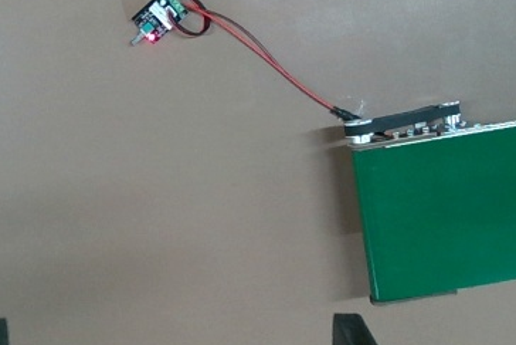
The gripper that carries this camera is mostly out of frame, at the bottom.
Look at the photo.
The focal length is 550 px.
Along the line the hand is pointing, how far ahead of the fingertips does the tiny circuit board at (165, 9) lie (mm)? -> 410 mm
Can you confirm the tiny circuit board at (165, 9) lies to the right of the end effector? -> no
